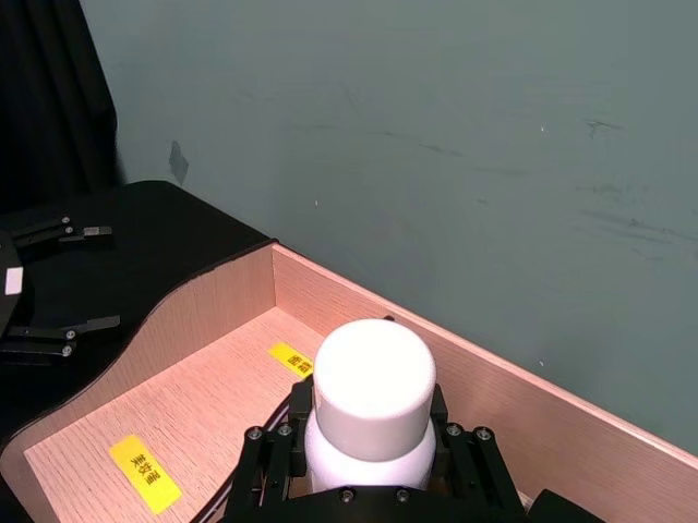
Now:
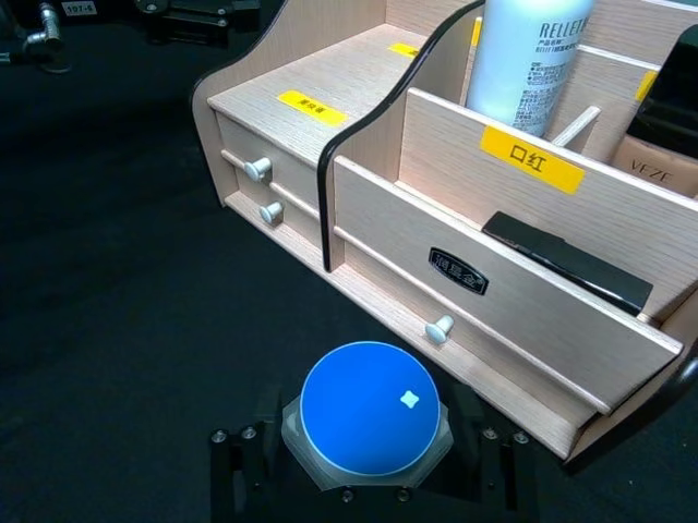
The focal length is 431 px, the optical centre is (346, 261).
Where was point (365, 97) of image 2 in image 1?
[217, 449]
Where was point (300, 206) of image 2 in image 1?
out of view
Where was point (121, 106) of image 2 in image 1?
out of view
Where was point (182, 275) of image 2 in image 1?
out of view
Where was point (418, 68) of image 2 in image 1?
hidden
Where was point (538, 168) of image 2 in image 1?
out of view
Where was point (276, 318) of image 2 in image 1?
out of view
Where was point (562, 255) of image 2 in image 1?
out of view
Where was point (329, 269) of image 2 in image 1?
out of view
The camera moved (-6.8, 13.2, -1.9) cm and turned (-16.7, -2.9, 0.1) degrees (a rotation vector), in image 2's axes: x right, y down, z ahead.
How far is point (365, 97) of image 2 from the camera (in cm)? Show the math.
Match in image 1: (217, 449)
Lens distortion: small
Without the rotation = (217, 449) rotated by (16.7, 2.9, -0.1) degrees = (250, 312)
Shift in y = 312 - 97 = 215 px
Pixels from centre = 312 - 261 = 51 px
Depth = (focal length × move down - pixels from centre × move ahead) / shift = (431 × 13.2 - 51 × (-1.9)) / 215 = (5689.2 - (-96.9)) / 215 = 5786.1 / 215 = 26.9 cm
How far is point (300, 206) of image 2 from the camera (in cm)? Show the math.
Match in image 1: out of view, so can't triangulate
Estimated depth ≈ 26.0 cm
